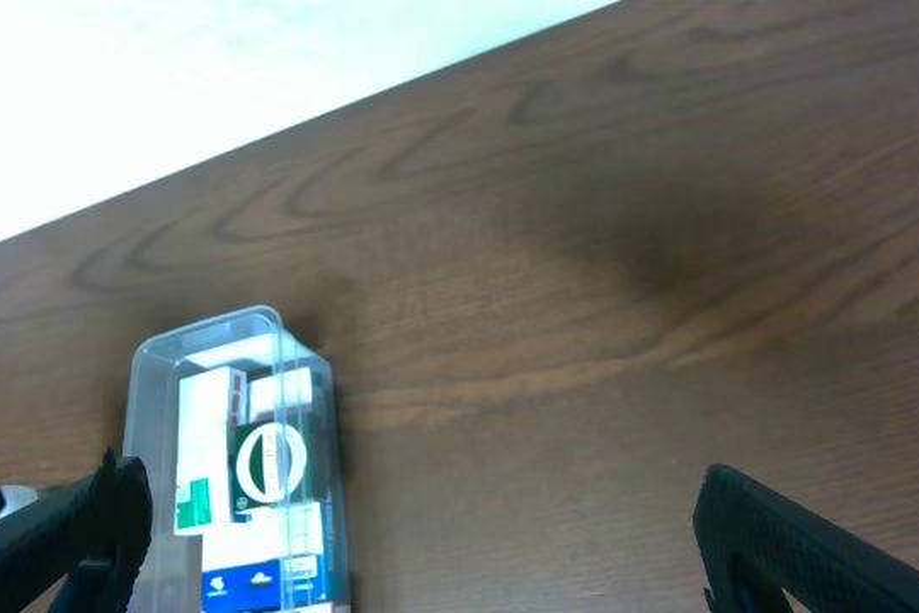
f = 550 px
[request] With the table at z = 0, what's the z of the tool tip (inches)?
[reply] The tips are 12.4 in up.
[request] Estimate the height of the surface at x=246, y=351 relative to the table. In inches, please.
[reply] Its height is 2.2 in.
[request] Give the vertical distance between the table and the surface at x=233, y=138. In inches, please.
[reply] Its height is 0.7 in.
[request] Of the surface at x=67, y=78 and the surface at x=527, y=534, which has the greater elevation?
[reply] The surface at x=67, y=78 is higher.
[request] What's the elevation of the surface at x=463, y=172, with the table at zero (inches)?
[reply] It's 0.0 in up.
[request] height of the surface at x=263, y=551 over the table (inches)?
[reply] It's 1.4 in up.
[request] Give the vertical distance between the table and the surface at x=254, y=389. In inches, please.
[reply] It's 1.8 in up.
